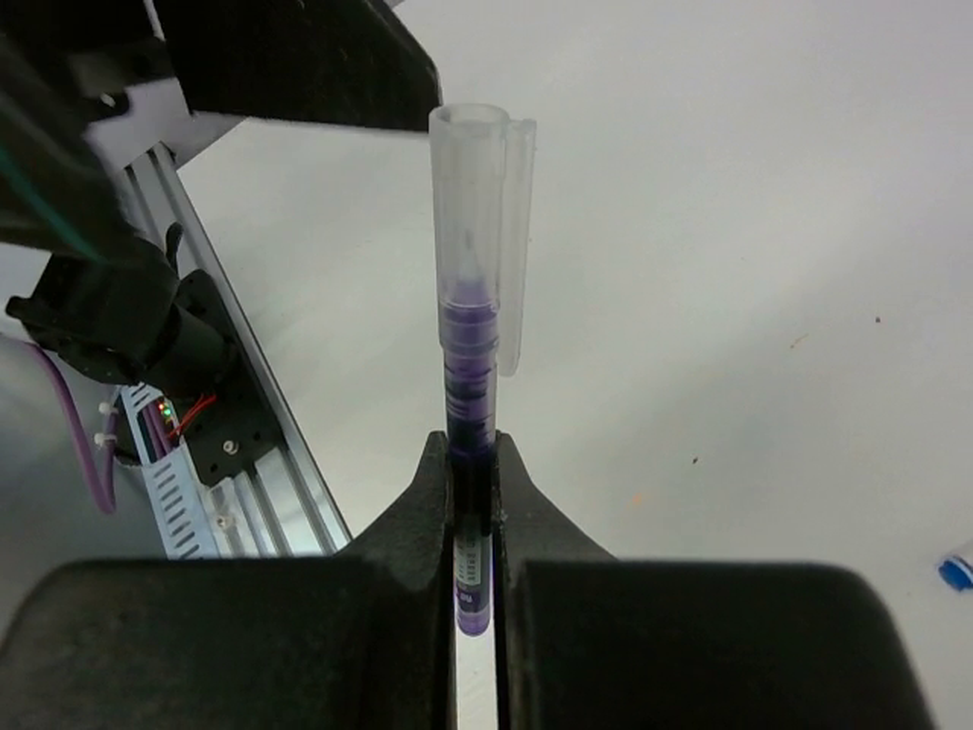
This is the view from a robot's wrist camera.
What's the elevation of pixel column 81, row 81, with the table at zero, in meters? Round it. ~0.30 metres
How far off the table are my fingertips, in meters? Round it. ~0.23 metres
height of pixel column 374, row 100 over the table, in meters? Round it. ~0.29 metres
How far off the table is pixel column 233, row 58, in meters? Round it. ~0.29 metres
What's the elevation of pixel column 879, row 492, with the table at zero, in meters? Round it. ~0.00 metres
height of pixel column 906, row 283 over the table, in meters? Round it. ~0.00 metres
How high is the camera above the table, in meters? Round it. ~0.36 metres
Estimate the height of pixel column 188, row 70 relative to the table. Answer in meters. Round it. ~0.29 metres
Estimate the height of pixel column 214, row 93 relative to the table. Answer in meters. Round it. ~0.29 metres
